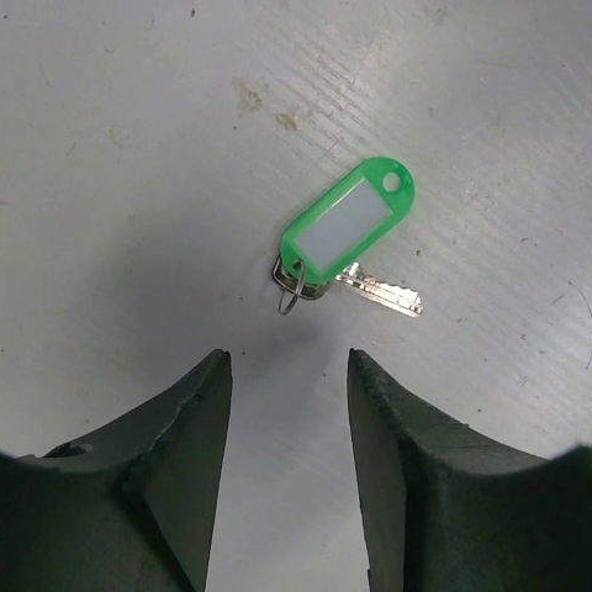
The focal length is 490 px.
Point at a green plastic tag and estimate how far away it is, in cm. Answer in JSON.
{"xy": [371, 197], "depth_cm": 15.2}
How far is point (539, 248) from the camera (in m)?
0.160
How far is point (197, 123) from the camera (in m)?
0.145
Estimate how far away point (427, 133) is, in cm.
14.9
